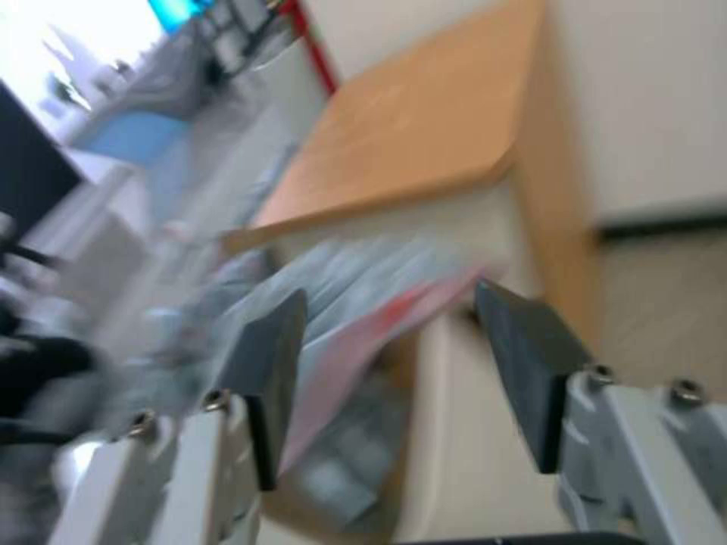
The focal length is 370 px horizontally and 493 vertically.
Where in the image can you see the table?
[408,129]

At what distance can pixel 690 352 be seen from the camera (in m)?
0.687

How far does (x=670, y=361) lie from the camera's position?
2.238 ft

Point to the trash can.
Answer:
(454, 454)

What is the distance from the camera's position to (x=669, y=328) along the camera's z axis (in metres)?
0.705
